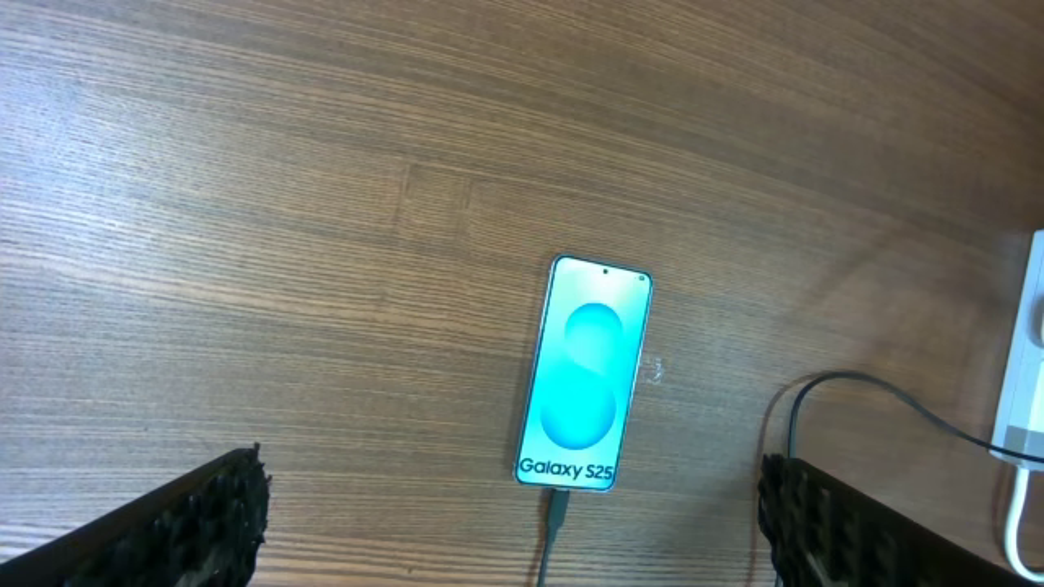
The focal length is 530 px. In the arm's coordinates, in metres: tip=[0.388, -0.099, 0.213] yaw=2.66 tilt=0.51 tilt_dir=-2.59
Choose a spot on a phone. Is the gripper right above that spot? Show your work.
Phone: at (599, 294)
Going straight down, the gripper lands at: (413, 342)
Gap right in the picture ≈ 0.117 m
Gap up in the picture ≈ 0.029 m
Picture right, in the arm's axes = (cos(yaw), sin(yaw)) = (cos(2.66), sin(2.66)) = (-0.886, 0.463)
Picture up, in the arm's axes = (-sin(yaw), cos(yaw)) = (-0.463, -0.886)
Move = gap right × picture right + gap up × picture up = 0.117 × (-0.886, 0.463) + 0.029 × (-0.463, -0.886) = (-0.117, 0.028) m
Target = tip + move = (0.388, -0.099) + (-0.117, 0.028) = (0.271, -0.071) m
Length of the move = √((-0.117)² + 0.028²) = 0.120 m
Lined up (within 0.02 m)? 0.120 ≥ 0.02, so no
